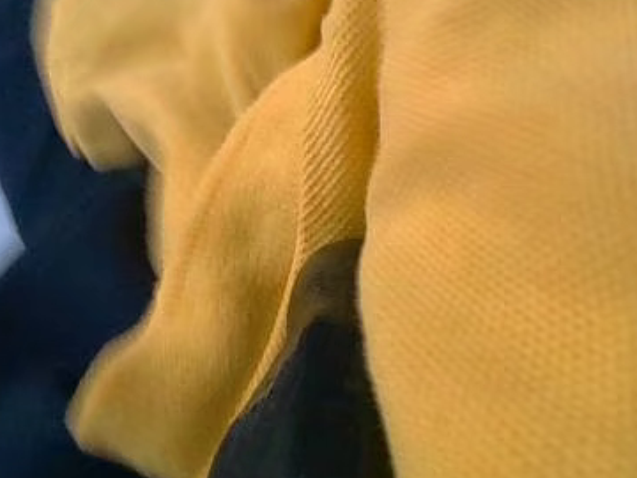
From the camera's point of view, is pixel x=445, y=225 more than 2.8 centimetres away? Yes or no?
yes
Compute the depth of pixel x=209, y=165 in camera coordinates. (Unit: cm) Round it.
11 centimetres
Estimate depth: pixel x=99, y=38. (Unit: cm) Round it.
17 centimetres
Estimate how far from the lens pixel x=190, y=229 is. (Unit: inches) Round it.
4 inches
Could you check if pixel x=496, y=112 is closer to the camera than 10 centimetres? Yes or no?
yes
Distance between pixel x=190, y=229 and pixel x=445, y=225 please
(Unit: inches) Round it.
2 inches
